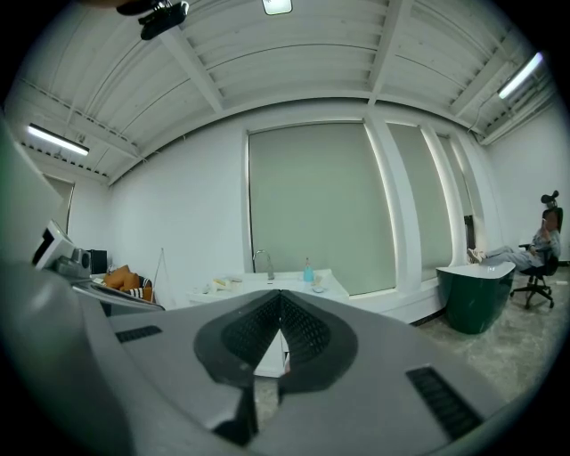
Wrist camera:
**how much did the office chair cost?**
can't tell from the photo

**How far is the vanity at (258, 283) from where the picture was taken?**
Approx. 1.03 m.

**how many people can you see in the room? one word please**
one

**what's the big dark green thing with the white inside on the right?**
it looks like a freestanding bathtub.

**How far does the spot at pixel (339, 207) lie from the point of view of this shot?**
Approx. 1.31 m.

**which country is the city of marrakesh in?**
it's in morocco

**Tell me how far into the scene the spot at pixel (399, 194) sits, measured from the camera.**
Approx. 1.07 m.

